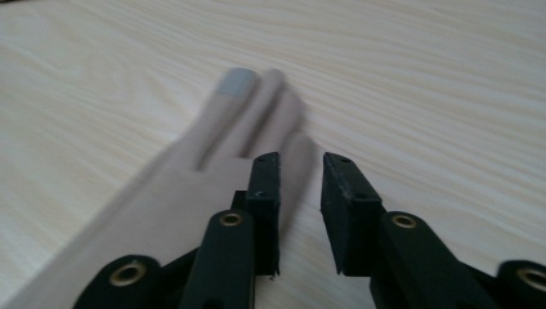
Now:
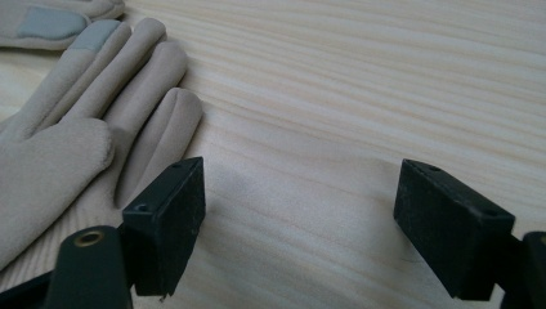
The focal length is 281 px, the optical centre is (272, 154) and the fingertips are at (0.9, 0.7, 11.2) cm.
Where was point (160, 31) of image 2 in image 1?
[281, 81]
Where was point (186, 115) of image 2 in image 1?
[303, 155]
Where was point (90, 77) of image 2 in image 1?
[234, 120]
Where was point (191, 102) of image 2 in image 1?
[307, 144]
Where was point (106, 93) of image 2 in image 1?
[246, 135]
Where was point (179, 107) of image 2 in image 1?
[299, 148]
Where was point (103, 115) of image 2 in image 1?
[246, 154]
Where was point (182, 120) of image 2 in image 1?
[301, 159]
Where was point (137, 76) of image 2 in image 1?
[268, 120]
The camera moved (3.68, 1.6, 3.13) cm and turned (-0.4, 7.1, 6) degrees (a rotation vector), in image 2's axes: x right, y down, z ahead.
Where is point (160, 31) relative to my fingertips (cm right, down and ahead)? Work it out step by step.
In image 1: (281, 81)
Lens distortion: small
Without the rotation = (281, 81) rotated by (0.4, -7.1, -6) degrees = (238, 80)
Shift in x = 238 - 160 = 78 px
Pixels from centre = 238 - 272 = -34 px
Depth = (focal length * move right - pixels from centre * move ahead) / shift = (281 * 3.68 - (-34) * 3.13) / 78 = (1034.08 - (-106.42)) / 78 = 1140.5 / 78 = 14.6 cm
Right of the camera = (x - centre x) * depth / focal length = (160 - 272) * 14.6 / 281 = -5.8 cm
Down from the camera = (y - centre y) * depth / focal length = (31 - 154) * 14.6 / 281 = -6.4 cm
Offset = (right, down, depth) - fingertips = (-5.8, -6.4, 14.6) - (0.9, 0.7, 11.2) = (-6.7, -7.1, 3.4) cm
Between the fingers? no
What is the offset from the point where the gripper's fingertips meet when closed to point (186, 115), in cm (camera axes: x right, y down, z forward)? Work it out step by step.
In image 1: (303, 155)
Lens distortion: small
Without the rotation = (303, 155) rotated by (0.4, -7.1, -6) degrees = (268, 152)
Shift in x = 268 - 186 = 82 px
Pixels from centre = 268 - 272 = -4 px
Depth = (focal length * move right - pixels from centre * move ahead) / shift = (281 * 3.68 - (-4) * 3.13) / 82 = (1034.08 - (-12.52)) / 82 = 1046.6 / 82 = 12.8 cm
Right of the camera = (x - centre x) * depth / focal length = (186 - 272) * 12.8 / 281 = -3.9 cm
Down from the camera = (y - centre y) * depth / focal length = (115 - 154) * 12.8 / 281 = -1.8 cm
Offset = (right, down, depth) - fingertips = (-3.9, -1.8, 12.8) - (0.9, 0.7, 11.2) = (-4.8, -2.5, 1.6) cm
Between the fingers? no
